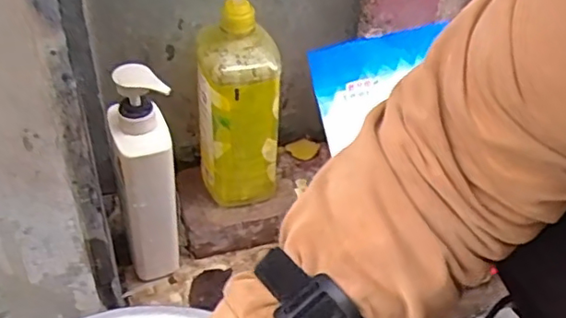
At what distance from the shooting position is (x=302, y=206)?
33.3 centimetres

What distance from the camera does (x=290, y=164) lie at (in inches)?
30.80

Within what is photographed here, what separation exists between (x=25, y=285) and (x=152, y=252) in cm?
14.8

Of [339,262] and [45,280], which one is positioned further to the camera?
[45,280]

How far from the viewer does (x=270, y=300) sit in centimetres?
30.7

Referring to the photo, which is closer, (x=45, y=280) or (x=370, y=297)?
(x=370, y=297)

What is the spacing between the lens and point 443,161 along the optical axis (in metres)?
0.309

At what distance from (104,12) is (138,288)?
0.997 feet

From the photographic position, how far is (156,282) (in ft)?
2.280

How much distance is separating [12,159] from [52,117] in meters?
0.050

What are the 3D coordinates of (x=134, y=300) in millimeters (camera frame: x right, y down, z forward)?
(-166, 158, 681)

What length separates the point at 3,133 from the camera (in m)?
0.441

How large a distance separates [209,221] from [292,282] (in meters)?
0.404

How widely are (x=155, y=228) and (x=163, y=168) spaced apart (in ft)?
0.286

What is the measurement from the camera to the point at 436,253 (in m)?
0.305

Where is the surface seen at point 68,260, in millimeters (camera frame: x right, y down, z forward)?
(-192, 91, 547)

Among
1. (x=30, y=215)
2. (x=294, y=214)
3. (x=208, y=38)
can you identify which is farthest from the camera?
(x=208, y=38)

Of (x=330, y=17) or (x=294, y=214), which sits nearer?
(x=294, y=214)

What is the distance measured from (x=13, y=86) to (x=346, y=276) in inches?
10.57

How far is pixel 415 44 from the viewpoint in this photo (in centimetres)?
69.4

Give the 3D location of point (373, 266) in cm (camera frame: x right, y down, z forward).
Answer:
(4.6, 5.4, 30.5)

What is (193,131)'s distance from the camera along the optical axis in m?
0.780

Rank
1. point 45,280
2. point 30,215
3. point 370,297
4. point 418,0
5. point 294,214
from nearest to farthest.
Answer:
point 370,297
point 294,214
point 30,215
point 45,280
point 418,0
